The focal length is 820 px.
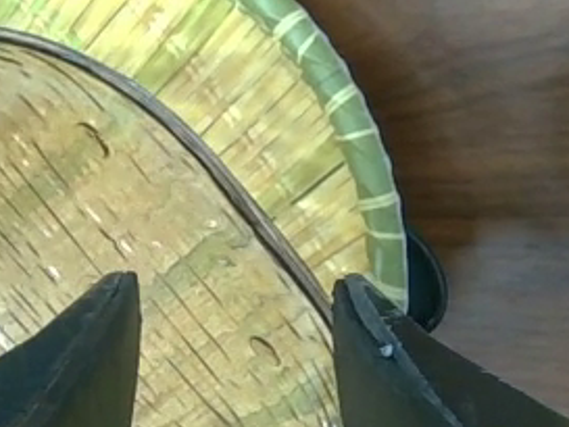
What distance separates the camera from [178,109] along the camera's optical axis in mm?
209

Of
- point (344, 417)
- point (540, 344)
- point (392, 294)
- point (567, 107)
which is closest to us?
point (344, 417)

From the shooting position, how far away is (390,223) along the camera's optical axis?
0.179 metres

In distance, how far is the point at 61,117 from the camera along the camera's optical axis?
0.592ft

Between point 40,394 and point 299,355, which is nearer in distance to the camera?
point 40,394

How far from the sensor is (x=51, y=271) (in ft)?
0.666

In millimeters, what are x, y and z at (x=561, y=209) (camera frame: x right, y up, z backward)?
(73, 1, -221)

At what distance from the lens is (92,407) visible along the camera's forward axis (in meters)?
0.101

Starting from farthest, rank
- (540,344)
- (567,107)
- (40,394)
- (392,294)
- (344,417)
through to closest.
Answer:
(540,344)
(567,107)
(392,294)
(344,417)
(40,394)

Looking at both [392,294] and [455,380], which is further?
[392,294]

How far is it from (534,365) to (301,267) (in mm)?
88

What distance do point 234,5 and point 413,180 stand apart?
7.6 cm

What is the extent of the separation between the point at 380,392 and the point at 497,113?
0.444ft

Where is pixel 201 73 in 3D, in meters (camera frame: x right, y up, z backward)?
(-0.021, 0.035, -0.202)

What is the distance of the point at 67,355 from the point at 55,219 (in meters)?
0.101

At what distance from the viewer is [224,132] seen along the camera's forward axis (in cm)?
20.4

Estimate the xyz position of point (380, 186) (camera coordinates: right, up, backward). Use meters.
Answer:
(0.020, 0.006, -0.178)

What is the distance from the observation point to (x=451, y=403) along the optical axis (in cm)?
8.8

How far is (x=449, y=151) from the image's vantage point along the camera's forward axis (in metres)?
0.228

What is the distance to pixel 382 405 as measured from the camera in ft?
0.331

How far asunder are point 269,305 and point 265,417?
32 millimetres

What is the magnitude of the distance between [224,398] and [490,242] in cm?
8.5
